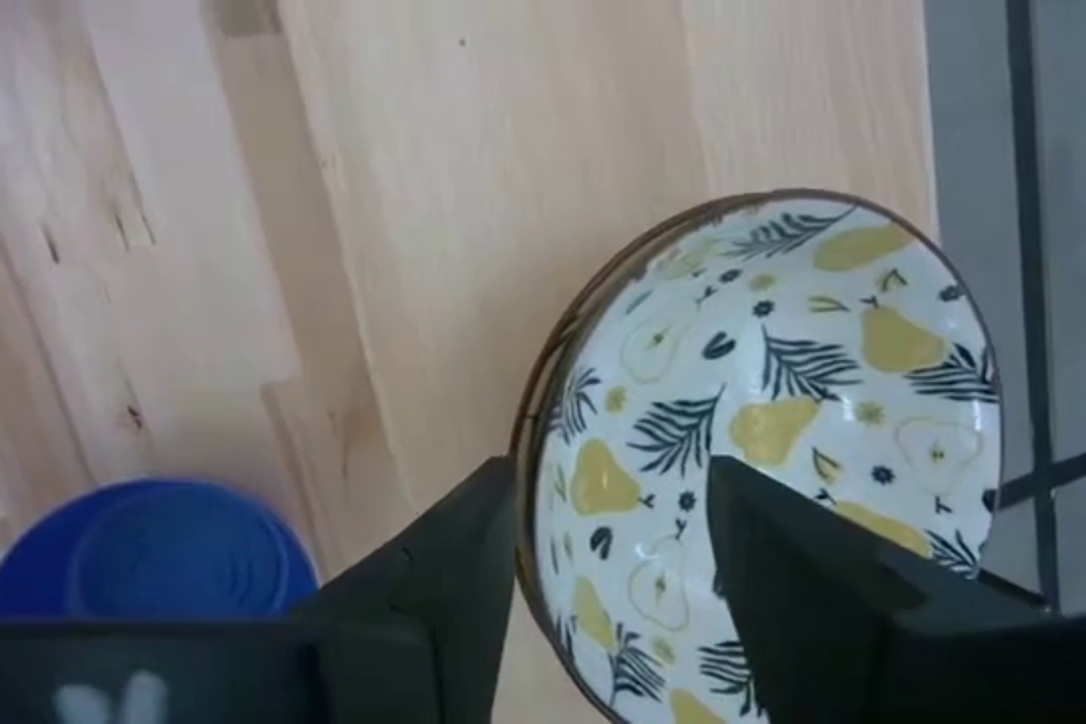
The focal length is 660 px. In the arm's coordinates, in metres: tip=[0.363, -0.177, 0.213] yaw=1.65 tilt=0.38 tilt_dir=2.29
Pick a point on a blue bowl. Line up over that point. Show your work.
Blue bowl: pixel (159, 550)
Going straight down, the gripper lands at: (501, 397)
Offset right in the image ≈ -0.121 m
Offset up in the image ≈ -0.086 m
Image right, in the arm's axes = (cos(yaw), sin(yaw)) = (cos(1.65), sin(1.65)) = (-0.079, 0.997)
Image up, in the arm's axes = (-sin(yaw), cos(yaw)) = (-0.997, -0.079)
Move = offset right * image right + offset up * image up = -0.121 * (-0.079, 0.997) + (-0.086) * (-0.997, -0.079) = (0.095, -0.114) m
Goal = tip + move = (0.363, -0.177) + (0.095, -0.114) = (0.458, -0.291) m
Distance to move = sqrt(0.095^2 + (-0.114)^2) = 0.148 m
Lined up before moving (within 0.02 m)? 0.148 >= 0.02, so no
